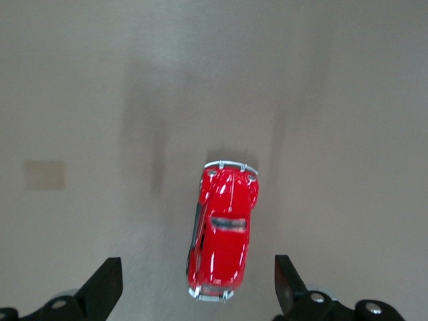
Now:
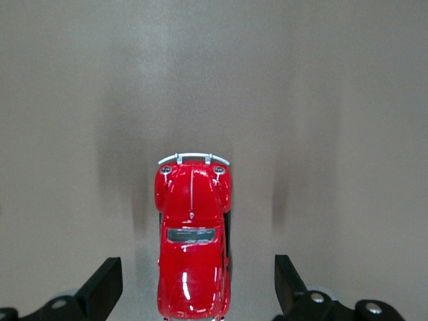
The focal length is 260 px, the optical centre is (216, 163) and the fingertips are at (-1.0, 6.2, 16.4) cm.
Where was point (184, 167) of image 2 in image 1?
[227, 172]
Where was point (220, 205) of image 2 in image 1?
[250, 204]
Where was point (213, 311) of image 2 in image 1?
[234, 284]
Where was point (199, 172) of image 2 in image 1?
[238, 178]
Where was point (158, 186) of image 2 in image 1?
[204, 185]
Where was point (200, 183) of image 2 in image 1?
[238, 186]
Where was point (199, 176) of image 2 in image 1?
[238, 181]
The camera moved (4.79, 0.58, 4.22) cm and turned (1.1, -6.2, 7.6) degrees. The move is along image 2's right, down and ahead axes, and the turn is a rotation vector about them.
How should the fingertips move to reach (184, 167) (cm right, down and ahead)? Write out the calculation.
Match in image 1: (227, 172)
Lens distortion: small
With the camera's turn undone = (227, 172) rotated by (-1.1, 6.2, -7.6) degrees = (257, 174)
Shift in x = 257 - 184 = 73 px
Pixels from centre = 257 - 216 = 41 px
Depth = (focal length * move right - pixels from centre * move ahead) / shift = (260 * 4.79 - 41 * 4.22) / 73 = (1245.4 - 173.02) / 73 = 1072.38 / 73 = 14.7 cm
Right of the camera = (x - centre x) * depth / focal length = (184 - 216) * 14.7 / 260 = -1.8 cm
Down from the camera = (y - centre y) * depth / focal length = (167 - 163) * 14.7 / 260 = 0.2 cm
From the fingertips = (right, down, depth) - fingertips = (-1.8, 0.2, 14.7) - (-1.0, 6.2, 16.4) = (-0.8, -6.0, -1.7) cm
Between the fingers? no
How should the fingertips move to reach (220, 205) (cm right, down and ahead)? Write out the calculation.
Match in image 1: (250, 204)
Lens distortion: small
With the camera's turn undone = (250, 204) rotated by (-1.1, 6.2, -7.6) degrees = (285, 203)
Shift in x = 285 - 220 = 65 px
Pixels from centre = 285 - 216 = 69 px
Depth = (focal length * move right - pixels from centre * move ahead) / shift = (260 * 4.79 - 69 * 4.22) / 65 = (1245.4 - 291.18) / 65 = 954.22 / 65 = 14.7 cm
Right of the camera = (x - centre x) * depth / focal length = (220 - 216) * 14.7 / 260 = 0.2 cm
Down from the camera = (y - centre y) * depth / focal length = (205 - 163) * 14.7 / 260 = 2.4 cm
From the fingertips = (right, down, depth) - fingertips = (0.2, 2.4, 14.7) - (-1.0, 6.2, 16.4) = (1.2, -3.8, -1.7) cm
Between the fingers? no
